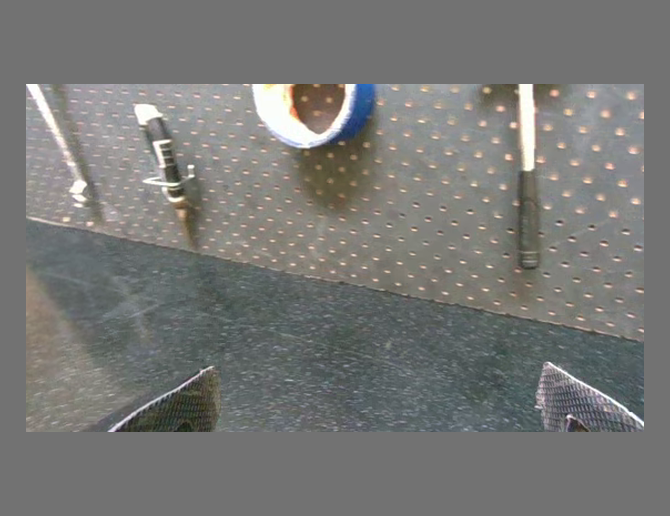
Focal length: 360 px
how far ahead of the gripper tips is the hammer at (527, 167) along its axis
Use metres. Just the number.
0.21
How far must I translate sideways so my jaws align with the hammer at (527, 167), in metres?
right: 0.11
